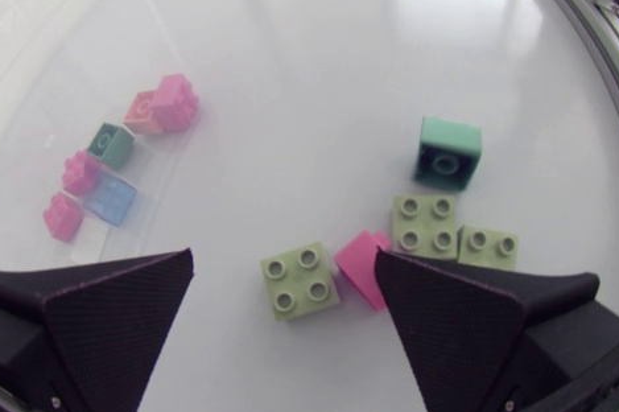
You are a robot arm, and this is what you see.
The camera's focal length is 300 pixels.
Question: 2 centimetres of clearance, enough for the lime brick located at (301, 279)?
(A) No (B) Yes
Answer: A

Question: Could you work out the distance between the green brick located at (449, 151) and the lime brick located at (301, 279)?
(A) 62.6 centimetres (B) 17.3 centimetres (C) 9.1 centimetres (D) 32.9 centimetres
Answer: C

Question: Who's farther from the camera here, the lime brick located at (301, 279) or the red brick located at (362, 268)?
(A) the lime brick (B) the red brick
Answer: A

